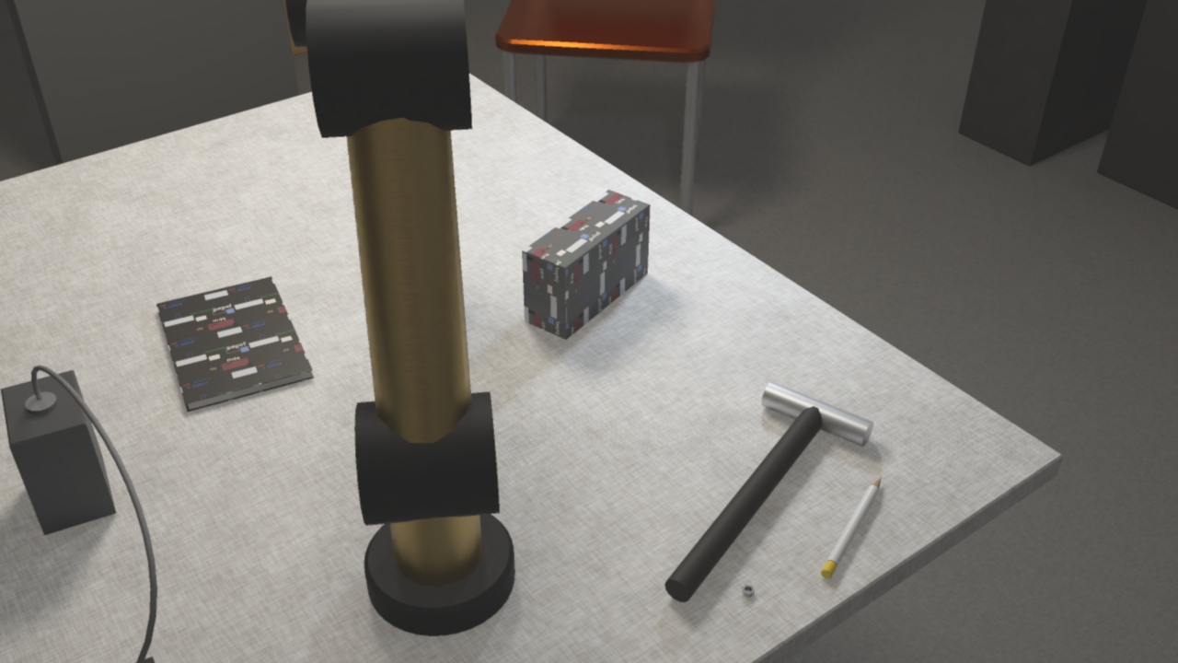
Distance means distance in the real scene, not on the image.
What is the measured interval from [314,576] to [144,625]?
0.142m

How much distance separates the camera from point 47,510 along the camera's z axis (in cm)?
105.5

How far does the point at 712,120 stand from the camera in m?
3.105

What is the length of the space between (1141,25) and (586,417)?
2.060 metres

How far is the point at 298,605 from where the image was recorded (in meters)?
1.007

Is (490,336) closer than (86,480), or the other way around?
(86,480)

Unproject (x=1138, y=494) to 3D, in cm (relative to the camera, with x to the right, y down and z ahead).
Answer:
(93.3, 27.6, 200.6)

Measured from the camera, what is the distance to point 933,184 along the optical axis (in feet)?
9.313

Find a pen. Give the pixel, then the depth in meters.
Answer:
(850, 530), 1.063 meters

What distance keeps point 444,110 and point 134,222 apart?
0.836 metres

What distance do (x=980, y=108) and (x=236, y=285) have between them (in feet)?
7.124

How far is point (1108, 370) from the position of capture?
227.2 cm

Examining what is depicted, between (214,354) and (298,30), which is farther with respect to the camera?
(214,354)

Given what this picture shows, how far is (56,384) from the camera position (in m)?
1.068

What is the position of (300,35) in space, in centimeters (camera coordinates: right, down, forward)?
(-24.9, -25.5, 101.9)

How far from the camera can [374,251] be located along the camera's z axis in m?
0.850

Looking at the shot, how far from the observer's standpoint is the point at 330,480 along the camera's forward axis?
44.43 inches

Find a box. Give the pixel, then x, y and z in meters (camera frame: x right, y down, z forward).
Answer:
(585, 263), at (-0.003, -0.073, 1.278)

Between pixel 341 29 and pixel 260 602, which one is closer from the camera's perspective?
pixel 341 29
